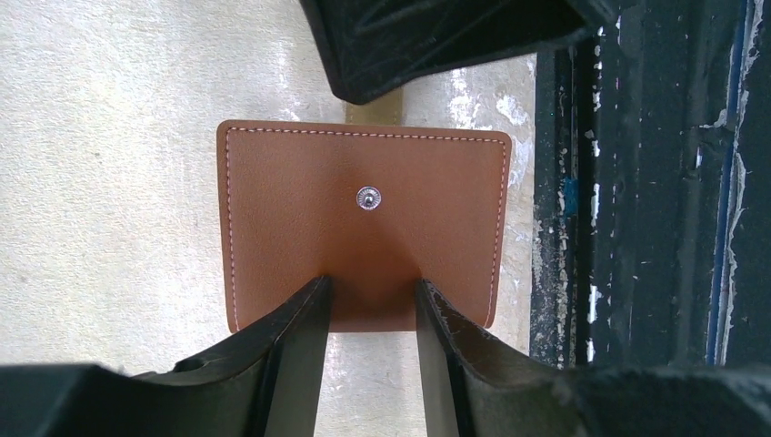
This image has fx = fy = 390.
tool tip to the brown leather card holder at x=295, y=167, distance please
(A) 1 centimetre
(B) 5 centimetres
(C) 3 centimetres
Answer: (B)
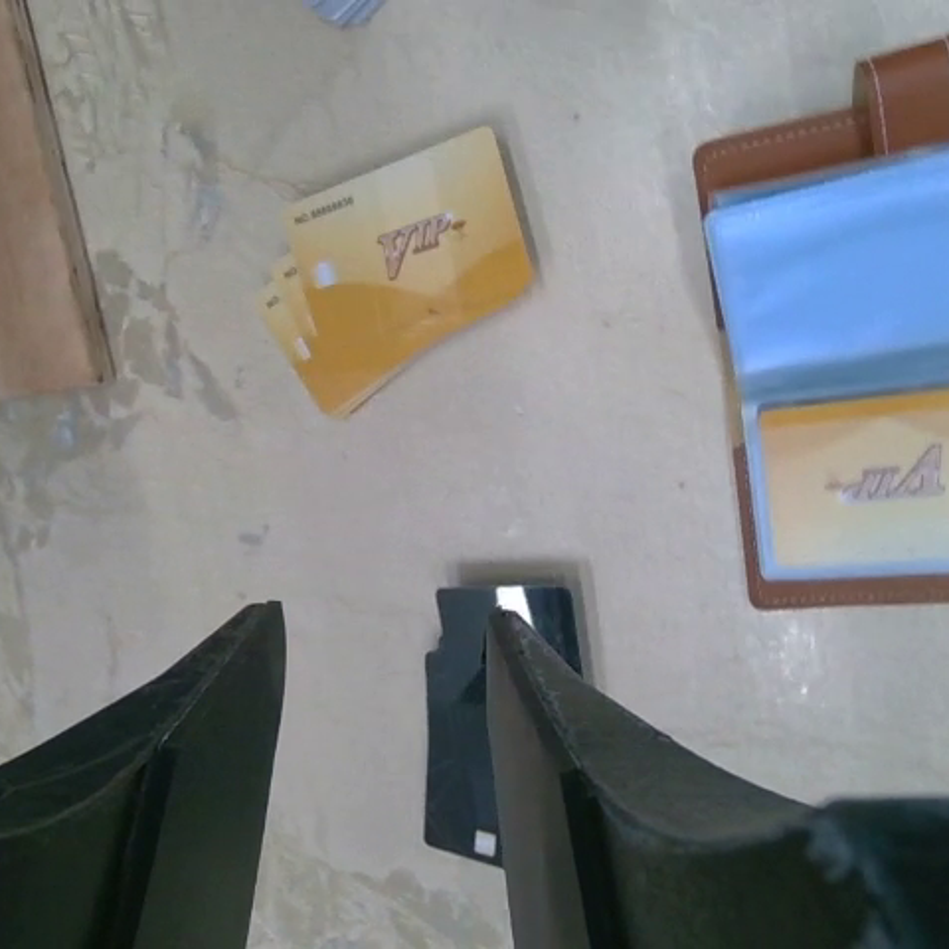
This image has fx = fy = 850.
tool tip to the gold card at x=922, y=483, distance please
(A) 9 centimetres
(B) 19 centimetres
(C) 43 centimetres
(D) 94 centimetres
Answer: (B)
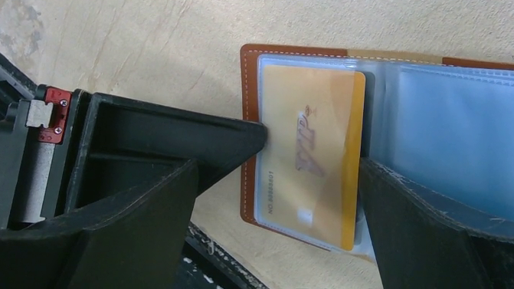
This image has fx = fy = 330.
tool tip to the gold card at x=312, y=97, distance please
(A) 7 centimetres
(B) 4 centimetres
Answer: (B)
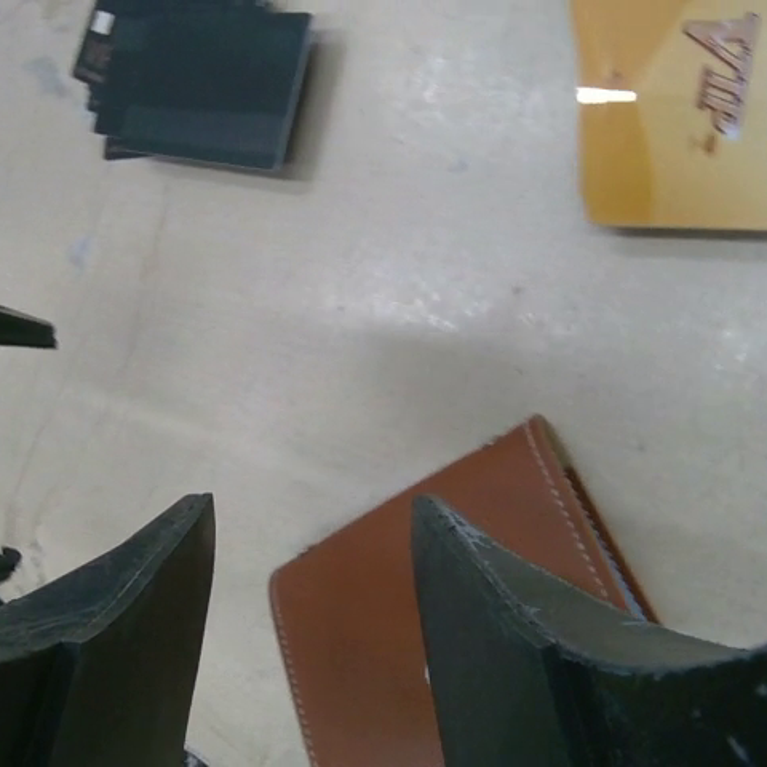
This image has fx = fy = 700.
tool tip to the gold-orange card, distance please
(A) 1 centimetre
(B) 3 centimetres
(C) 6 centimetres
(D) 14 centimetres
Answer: (D)
